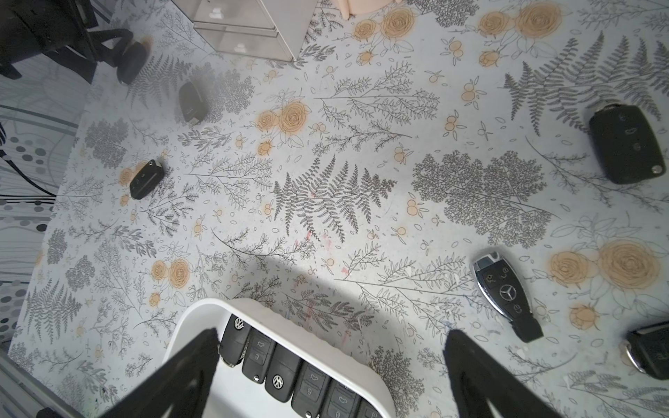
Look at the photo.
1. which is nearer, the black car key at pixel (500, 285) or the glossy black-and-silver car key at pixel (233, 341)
black car key
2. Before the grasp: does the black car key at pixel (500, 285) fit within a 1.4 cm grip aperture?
No.
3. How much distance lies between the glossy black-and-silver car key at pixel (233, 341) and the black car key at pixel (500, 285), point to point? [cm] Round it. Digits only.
29
